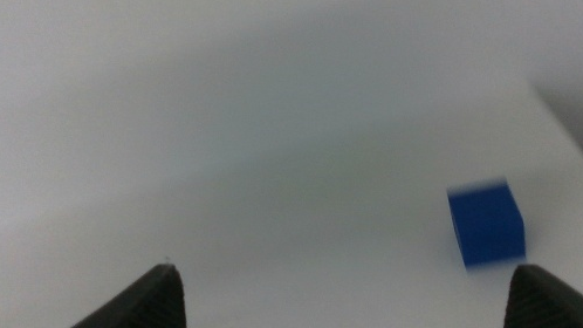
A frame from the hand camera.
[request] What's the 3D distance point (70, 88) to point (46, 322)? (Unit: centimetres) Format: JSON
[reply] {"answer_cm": 25.2}
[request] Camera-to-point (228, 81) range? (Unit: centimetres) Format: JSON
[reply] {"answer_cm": 61.2}
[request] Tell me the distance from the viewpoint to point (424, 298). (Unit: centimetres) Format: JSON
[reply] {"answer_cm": 43.6}
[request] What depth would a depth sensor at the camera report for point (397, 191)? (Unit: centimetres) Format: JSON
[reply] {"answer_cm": 53.1}
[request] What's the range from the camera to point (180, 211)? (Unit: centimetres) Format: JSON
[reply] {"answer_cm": 60.8}
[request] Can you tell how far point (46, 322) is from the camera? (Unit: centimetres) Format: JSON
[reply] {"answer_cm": 54.4}
